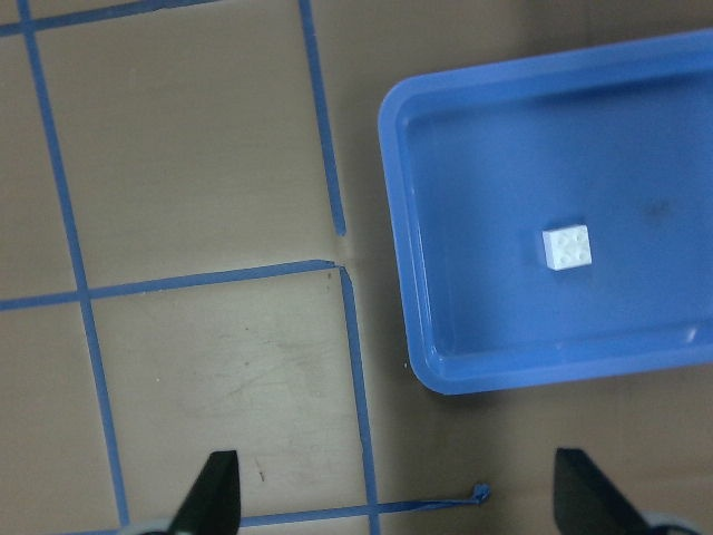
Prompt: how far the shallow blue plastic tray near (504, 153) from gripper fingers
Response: about 358 mm

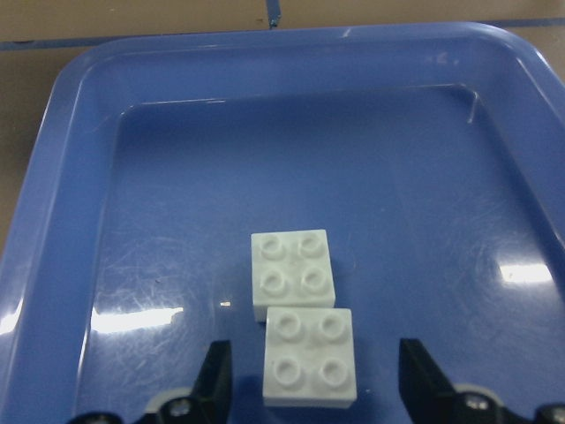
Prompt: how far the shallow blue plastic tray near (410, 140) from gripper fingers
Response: about 136 mm

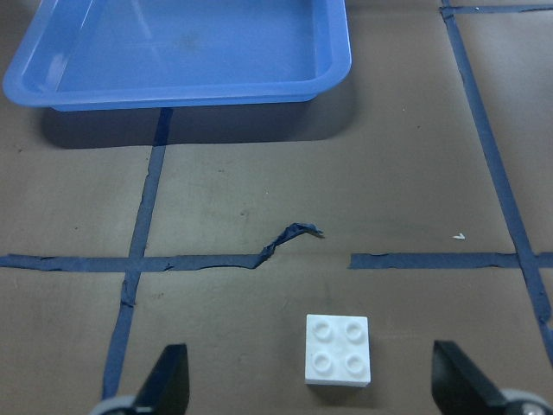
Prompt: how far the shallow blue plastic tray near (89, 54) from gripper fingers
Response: about 333 mm

